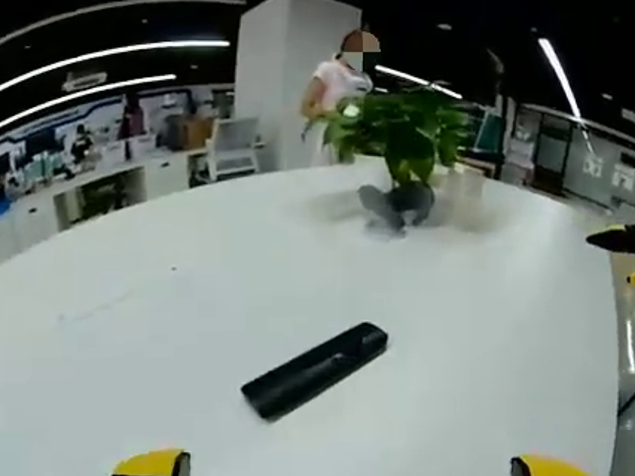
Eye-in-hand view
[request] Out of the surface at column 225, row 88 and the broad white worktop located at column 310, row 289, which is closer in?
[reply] the broad white worktop located at column 310, row 289
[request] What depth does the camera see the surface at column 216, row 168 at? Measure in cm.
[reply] 247.9 centimetres
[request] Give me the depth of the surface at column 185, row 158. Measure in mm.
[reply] 2355 millimetres
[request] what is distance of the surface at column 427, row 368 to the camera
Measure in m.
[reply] 0.268 metres
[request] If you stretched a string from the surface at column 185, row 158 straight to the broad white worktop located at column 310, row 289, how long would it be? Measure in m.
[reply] 2.345 metres
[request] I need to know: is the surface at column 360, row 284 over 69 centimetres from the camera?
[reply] no
